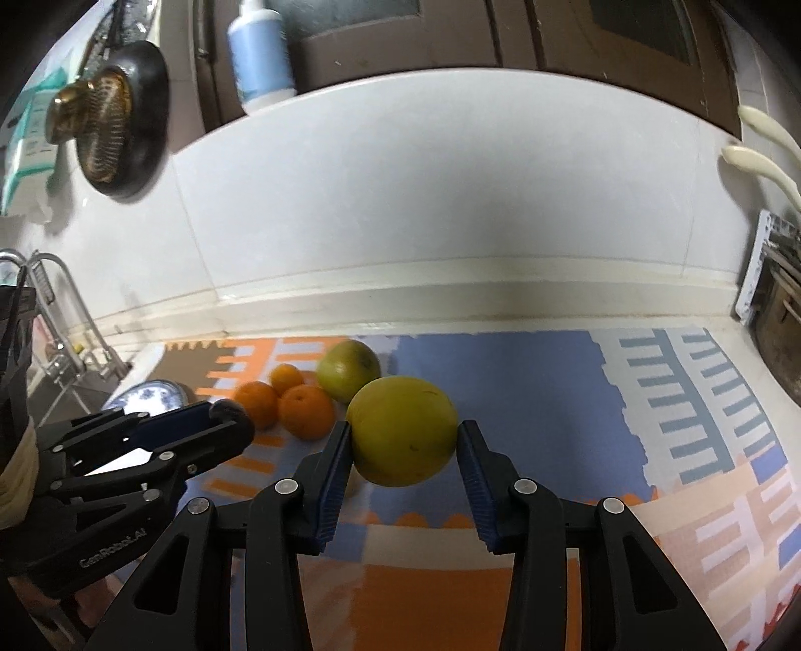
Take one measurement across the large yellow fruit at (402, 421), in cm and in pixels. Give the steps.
Actual size ≈ 4.4 cm
Opposite edges: (395, 376), (413, 483)
Size in the image = √((413 − 395)² + (483 − 376)²) = 109 px
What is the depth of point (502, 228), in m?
0.266
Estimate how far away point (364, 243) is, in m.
0.291
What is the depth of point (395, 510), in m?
0.167
